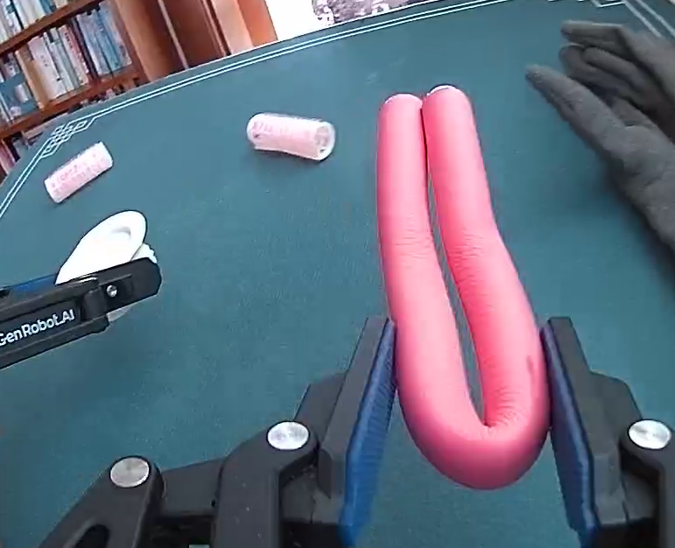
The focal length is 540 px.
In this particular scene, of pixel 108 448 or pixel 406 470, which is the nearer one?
pixel 406 470

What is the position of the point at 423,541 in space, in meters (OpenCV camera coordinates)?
(0.026, 0.101, 0.182)

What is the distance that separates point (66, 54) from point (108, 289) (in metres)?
1.518

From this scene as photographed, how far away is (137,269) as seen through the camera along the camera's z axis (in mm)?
246

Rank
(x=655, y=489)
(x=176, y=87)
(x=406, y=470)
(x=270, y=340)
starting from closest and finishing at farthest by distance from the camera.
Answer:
(x=655, y=489) < (x=406, y=470) < (x=270, y=340) < (x=176, y=87)

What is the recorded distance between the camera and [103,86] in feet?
4.689

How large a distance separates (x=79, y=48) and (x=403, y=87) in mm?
1370

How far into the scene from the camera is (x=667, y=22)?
0.355 meters

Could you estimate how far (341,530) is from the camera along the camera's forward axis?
0.235 feet

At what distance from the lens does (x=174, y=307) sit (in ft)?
1.069

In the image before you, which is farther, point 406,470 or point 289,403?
point 289,403

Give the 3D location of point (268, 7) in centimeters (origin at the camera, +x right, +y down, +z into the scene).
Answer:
(-39.4, -127.8, 240.8)

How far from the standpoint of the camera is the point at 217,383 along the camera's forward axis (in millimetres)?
272

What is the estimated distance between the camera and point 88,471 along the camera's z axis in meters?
0.260

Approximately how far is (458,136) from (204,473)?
0.350 ft

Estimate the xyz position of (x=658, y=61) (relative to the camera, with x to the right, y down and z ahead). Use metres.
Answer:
(0.175, -0.116, 0.241)

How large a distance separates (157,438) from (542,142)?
28.3 centimetres

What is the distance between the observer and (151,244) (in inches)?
15.03

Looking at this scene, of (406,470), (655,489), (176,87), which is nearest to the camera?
(655,489)

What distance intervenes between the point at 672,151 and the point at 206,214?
306mm

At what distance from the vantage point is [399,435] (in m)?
0.217

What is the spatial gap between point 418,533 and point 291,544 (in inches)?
5.29

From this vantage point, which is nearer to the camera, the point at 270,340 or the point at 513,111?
the point at 270,340
